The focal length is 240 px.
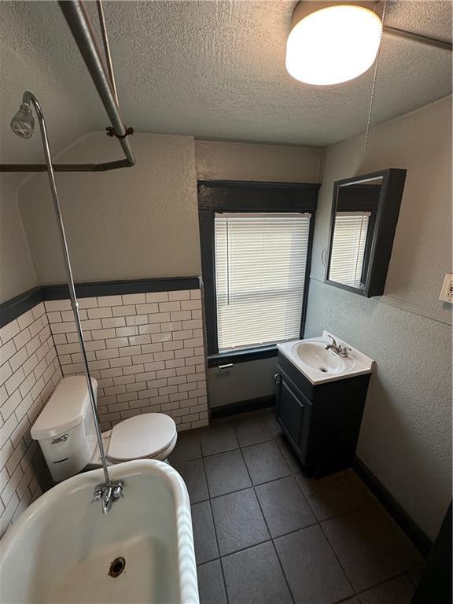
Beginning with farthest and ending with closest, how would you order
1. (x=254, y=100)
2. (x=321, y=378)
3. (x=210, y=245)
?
(x=210, y=245), (x=321, y=378), (x=254, y=100)

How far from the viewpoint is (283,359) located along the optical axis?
1.83 metres

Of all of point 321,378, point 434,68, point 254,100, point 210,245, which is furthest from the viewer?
point 210,245

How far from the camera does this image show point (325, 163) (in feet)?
6.08

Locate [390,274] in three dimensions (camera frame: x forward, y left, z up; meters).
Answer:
(1.38, -0.93, 0.16)

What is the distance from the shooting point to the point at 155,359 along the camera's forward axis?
1.84m

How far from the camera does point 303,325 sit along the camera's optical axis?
2.31 m

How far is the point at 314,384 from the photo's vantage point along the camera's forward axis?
4.78 ft

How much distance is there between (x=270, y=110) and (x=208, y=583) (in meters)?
2.39

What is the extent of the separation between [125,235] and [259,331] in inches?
52.8

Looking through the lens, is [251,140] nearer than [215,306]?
Yes

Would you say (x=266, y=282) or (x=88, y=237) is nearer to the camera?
(x=88, y=237)

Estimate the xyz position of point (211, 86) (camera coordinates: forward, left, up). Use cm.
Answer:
(100, 6, 88)

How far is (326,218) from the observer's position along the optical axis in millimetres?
1879

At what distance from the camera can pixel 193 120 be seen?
133 centimetres

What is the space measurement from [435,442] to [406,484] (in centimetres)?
39

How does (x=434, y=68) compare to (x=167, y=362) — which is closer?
(x=434, y=68)

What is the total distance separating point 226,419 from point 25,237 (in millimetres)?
2042

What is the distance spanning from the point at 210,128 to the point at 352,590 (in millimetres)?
2538

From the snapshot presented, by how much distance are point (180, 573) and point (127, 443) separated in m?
0.79

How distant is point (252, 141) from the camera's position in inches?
67.3

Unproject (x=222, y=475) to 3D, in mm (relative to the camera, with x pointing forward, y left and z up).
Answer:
(1739, 31, -1239)

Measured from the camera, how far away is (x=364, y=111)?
1226mm
